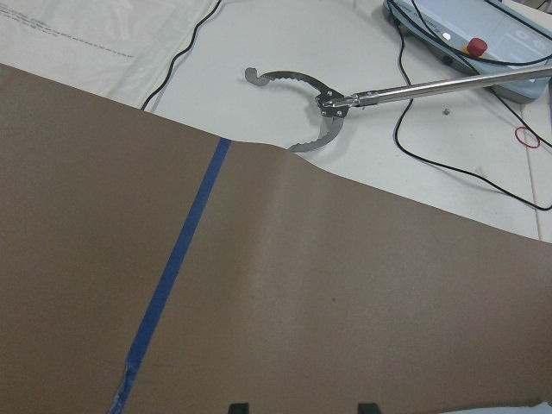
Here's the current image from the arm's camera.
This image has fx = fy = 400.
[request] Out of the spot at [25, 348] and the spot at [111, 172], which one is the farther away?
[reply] That's the spot at [111, 172].
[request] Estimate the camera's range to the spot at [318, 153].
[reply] Maybe 511 millimeters.
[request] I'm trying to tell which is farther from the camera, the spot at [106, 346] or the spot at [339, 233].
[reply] The spot at [339, 233] is more distant.
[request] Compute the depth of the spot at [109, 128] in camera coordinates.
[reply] Approximately 337 millimeters.
